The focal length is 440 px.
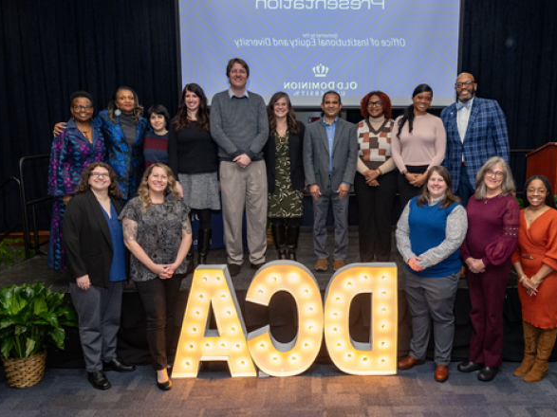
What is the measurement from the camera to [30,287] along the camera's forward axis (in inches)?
111

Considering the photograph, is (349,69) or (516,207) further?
(349,69)

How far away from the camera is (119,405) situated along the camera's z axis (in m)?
2.54

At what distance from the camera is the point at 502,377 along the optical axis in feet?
8.64

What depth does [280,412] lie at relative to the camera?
2371mm

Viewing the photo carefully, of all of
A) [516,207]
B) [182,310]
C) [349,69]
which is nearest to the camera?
[516,207]

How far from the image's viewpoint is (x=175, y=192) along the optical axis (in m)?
2.62

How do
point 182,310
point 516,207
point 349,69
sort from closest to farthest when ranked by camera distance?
point 516,207, point 182,310, point 349,69

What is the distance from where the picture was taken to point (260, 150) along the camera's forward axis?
3.13 metres

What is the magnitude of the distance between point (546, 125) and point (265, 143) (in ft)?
14.1

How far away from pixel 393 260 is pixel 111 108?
251 cm

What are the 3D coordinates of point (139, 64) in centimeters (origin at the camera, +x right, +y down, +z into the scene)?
(-173, -180, 567)

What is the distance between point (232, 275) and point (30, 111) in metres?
4.31

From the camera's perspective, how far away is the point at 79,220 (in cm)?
254

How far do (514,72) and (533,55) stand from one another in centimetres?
31

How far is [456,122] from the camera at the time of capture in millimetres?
3087

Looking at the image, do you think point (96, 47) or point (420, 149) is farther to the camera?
point (96, 47)

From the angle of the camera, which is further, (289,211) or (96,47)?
(96,47)

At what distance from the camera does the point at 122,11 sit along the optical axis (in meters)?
5.58

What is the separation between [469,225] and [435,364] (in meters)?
1.00

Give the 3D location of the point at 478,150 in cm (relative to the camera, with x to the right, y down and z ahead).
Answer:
(142, -41, 299)

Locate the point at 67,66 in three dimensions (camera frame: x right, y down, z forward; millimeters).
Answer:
(-2639, -1790, 5796)

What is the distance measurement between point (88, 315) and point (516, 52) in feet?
18.2
